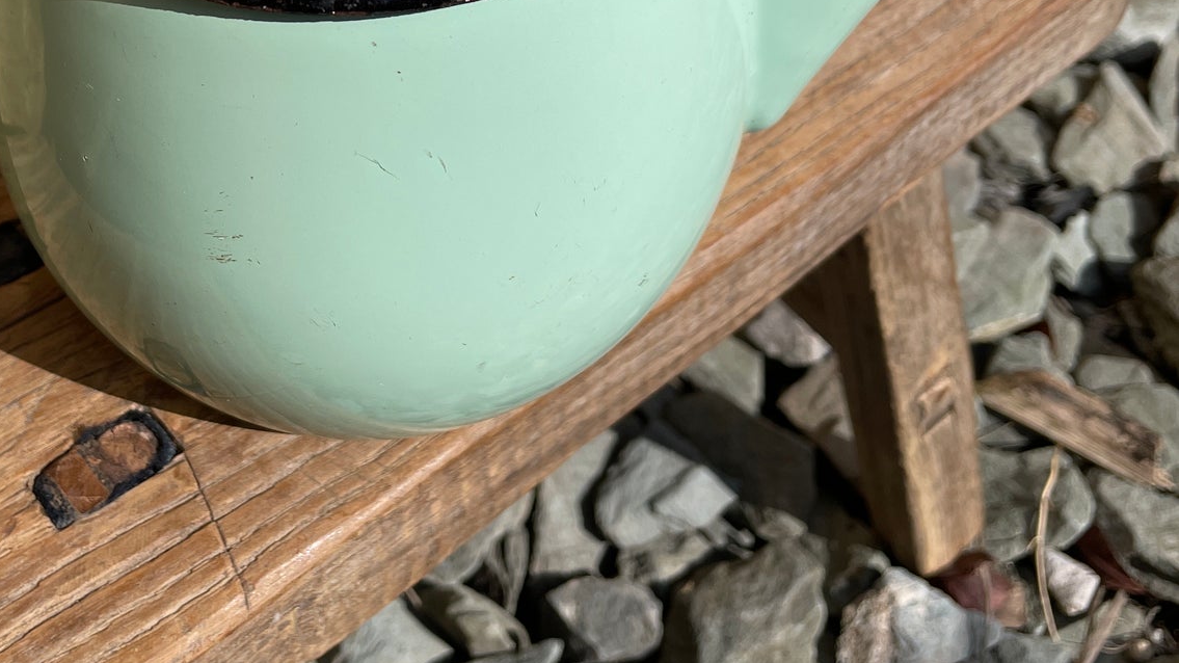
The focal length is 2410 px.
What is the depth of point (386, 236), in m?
0.380
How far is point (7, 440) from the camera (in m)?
0.447
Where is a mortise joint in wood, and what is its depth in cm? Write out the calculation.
Location: (103, 467)
Edge pixels: (43, 504), (167, 428)
Size in pixels = sqrt((167 - 43)^2 + (504 - 428)^2) = 145 px
Physical size: about 2.7 cm
Depth = focal length * physical size / size in pixels = 2410 * 2.7 / 145 = 44.9 cm
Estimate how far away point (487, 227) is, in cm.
38.3
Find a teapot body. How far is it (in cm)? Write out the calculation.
Location: (367, 166)
Edge pixels: (6, 178), (733, 148)
Size in pixels = sqrt((733 - 6)^2 + (178 - 148)^2) = 728 px
Physical size: about 11.6 cm
Depth = focal length * physical size / size in pixels = 2410 * 11.6 / 728 = 38.4 cm
